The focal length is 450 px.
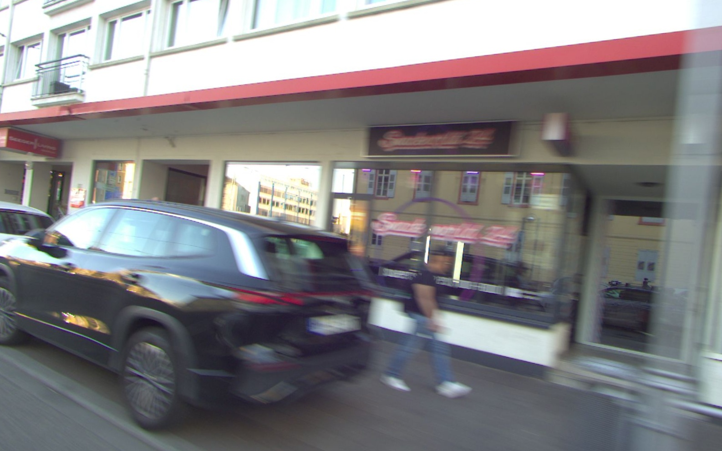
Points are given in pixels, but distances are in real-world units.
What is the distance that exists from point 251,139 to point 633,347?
26.0ft

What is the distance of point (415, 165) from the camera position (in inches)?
280

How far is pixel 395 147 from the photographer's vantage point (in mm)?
7190

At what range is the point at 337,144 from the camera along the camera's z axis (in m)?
8.01

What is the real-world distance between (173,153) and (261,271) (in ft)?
28.5

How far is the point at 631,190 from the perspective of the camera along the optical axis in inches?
266

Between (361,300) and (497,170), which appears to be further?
(497,170)

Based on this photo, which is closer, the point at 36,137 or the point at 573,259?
the point at 573,259

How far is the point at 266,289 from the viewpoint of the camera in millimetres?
2942

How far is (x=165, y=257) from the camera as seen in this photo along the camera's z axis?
350cm

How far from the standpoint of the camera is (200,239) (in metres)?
3.59

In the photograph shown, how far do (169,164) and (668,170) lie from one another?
1050cm

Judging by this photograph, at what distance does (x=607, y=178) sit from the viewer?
629 cm

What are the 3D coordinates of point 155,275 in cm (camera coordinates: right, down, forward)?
(-152, 36, 338)

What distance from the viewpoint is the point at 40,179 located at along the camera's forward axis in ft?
49.0

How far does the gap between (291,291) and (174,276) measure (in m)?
0.84

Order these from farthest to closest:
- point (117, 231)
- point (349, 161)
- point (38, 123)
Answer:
point (38, 123), point (349, 161), point (117, 231)

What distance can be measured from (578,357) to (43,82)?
1691 centimetres

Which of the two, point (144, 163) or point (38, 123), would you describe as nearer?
point (144, 163)

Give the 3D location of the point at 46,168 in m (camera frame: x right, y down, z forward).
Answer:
(-10.09, -1.75, 15.06)

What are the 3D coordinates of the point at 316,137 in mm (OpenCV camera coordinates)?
(-807, -1530, 8337)

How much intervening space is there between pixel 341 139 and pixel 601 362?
5352 millimetres

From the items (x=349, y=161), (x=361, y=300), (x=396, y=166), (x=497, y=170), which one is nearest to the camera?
(x=361, y=300)
